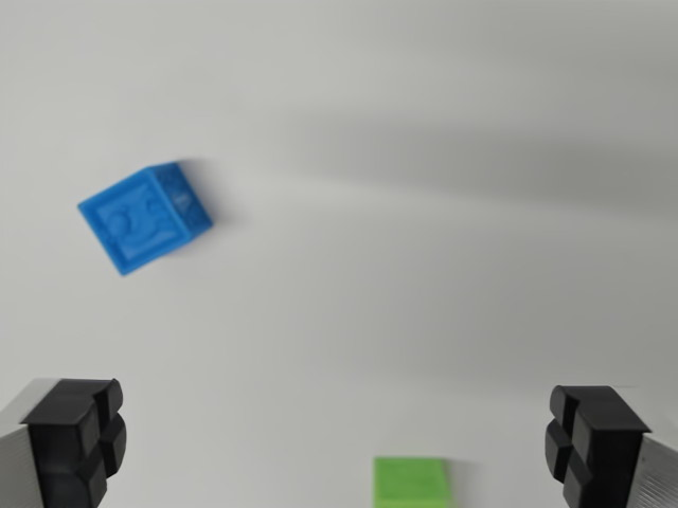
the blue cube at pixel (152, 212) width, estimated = 0.072 m
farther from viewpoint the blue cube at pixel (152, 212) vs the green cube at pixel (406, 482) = the green cube
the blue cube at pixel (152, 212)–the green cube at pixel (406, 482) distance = 0.268 m
